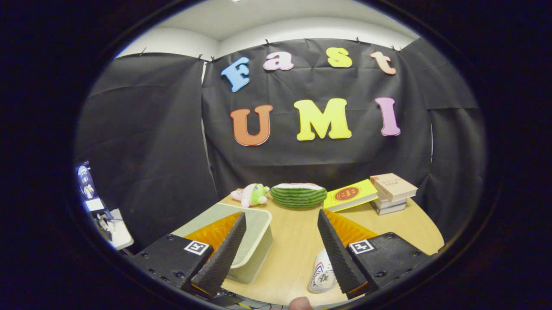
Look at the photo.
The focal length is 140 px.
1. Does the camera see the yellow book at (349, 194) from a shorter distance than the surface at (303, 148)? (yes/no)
Yes
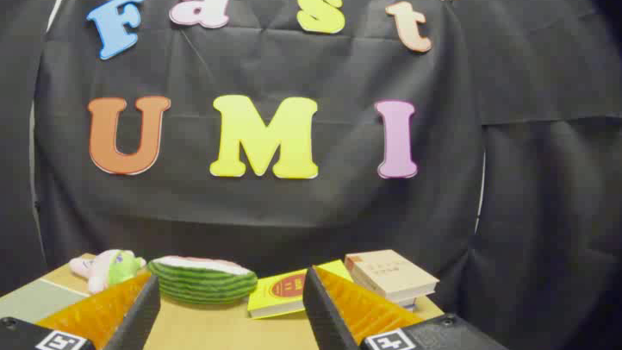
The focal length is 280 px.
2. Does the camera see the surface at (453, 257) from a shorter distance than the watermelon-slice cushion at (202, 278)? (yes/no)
No
